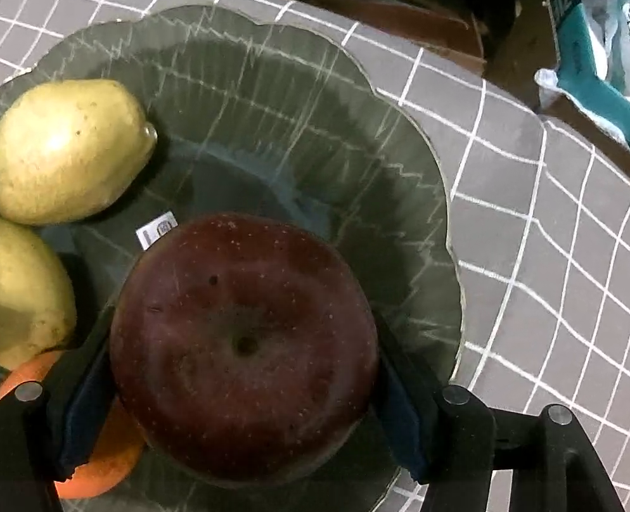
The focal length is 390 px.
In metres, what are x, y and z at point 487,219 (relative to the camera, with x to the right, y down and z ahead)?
(0.082, -0.015, 0.171)

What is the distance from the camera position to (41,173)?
0.389 feet

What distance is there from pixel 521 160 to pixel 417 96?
0.06 meters

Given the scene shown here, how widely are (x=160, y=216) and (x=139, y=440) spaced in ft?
0.34

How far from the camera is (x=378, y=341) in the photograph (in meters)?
0.10

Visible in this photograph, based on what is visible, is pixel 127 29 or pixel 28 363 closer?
pixel 28 363

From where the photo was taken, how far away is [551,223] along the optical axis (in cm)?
17.2

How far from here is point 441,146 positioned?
0.597 feet

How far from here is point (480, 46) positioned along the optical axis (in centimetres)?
47.5

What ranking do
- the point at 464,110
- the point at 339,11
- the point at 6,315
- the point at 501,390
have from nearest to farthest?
the point at 6,315
the point at 501,390
the point at 464,110
the point at 339,11

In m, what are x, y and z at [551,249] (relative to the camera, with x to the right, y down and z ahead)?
(0.119, 0.000, 0.170)

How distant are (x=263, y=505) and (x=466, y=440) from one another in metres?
0.11

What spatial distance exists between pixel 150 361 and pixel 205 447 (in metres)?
0.02

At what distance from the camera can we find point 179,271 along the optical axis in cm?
8.5

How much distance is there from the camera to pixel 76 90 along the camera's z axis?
0.406 ft

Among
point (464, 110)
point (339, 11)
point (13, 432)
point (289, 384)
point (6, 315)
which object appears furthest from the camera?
point (339, 11)

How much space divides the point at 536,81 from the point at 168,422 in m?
0.39

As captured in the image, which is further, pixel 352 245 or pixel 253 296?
pixel 352 245

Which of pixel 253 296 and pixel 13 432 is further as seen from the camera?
pixel 253 296

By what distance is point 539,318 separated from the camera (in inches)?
6.35

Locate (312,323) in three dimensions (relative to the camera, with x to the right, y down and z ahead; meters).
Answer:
(0.000, 0.015, 0.087)

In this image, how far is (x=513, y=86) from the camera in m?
0.39
